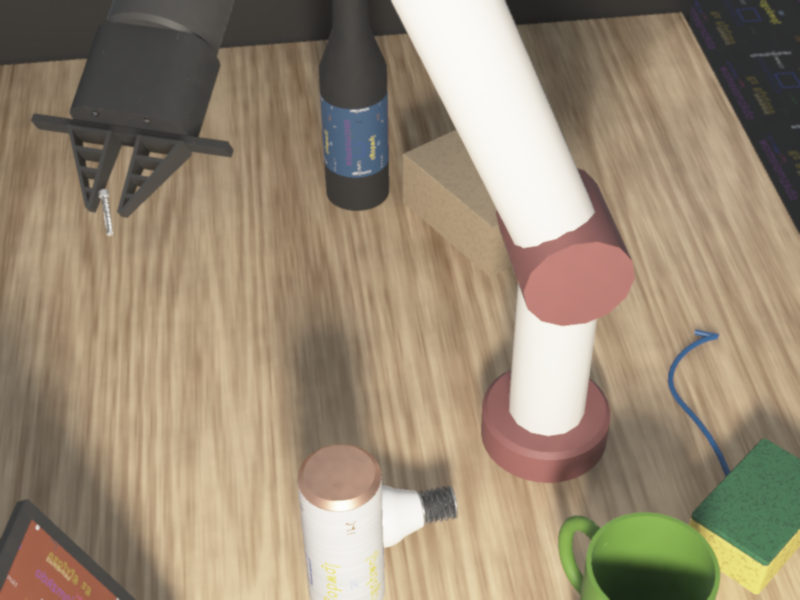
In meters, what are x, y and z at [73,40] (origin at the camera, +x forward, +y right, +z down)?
(1.380, -0.346, -0.275)

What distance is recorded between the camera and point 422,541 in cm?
94.1

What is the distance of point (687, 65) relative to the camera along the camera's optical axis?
4.508ft

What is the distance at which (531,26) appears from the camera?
1.431m

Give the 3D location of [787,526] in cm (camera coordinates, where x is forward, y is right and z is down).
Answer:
(89.8, 26.7, 15.6)

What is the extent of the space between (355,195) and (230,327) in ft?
0.602

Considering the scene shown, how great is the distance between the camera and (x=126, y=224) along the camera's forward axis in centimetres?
119.7

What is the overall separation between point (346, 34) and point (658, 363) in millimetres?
377

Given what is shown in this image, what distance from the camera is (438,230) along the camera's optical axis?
1182 millimetres

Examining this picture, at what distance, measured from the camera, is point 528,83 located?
753 millimetres

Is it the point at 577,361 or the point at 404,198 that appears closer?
the point at 577,361

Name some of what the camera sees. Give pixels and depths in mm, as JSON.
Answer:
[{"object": "mug", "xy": [640, 559], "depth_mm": 854}]

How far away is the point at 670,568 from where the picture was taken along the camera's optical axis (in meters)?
0.849

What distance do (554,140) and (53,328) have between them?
1.680ft

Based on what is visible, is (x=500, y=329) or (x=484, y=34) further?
(x=500, y=329)

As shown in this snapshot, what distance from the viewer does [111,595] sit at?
77.7 cm

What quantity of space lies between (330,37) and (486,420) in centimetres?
36.1

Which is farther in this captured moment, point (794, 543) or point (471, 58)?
point (794, 543)
